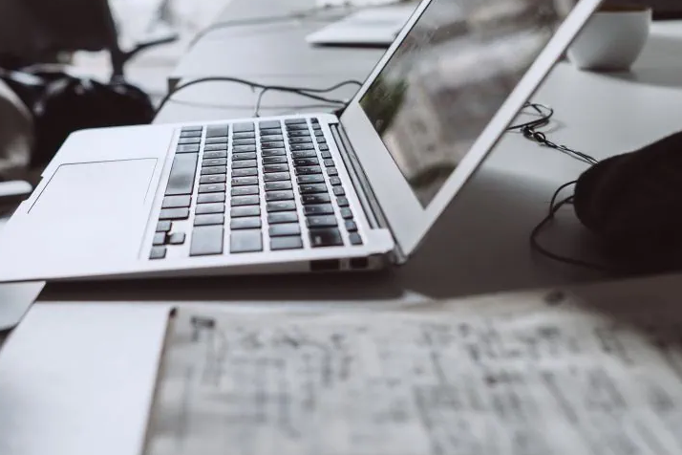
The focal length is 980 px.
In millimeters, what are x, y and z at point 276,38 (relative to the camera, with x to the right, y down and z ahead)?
(-100, -293, 1508)

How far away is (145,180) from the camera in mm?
725

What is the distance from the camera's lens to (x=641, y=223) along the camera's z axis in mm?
563

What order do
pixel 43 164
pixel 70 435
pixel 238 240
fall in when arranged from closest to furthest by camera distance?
1. pixel 70 435
2. pixel 238 240
3. pixel 43 164

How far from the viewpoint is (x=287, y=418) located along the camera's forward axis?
1.31 feet

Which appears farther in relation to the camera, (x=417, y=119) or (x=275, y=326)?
(x=417, y=119)

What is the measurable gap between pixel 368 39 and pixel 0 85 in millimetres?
1081

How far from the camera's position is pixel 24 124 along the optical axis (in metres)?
2.12

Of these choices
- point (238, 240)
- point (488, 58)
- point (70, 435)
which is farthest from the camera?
point (488, 58)

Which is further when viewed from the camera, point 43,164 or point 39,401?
point 43,164

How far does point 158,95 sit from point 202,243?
2523mm

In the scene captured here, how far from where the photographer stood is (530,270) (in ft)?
1.95

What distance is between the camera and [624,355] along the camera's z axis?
0.45 meters

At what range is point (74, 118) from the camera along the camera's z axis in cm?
223

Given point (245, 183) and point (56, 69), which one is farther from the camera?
point (56, 69)

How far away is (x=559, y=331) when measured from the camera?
1.57 ft

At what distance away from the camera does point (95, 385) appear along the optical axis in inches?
17.6

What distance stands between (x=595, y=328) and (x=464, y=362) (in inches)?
2.9

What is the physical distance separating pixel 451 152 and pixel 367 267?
0.30ft

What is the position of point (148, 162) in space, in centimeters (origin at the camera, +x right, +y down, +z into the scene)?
(-15, -5, 77)

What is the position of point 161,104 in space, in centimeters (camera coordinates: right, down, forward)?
(-20, -14, 109)

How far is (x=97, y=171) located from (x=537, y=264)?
350mm

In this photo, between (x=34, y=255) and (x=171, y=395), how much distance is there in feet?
0.70
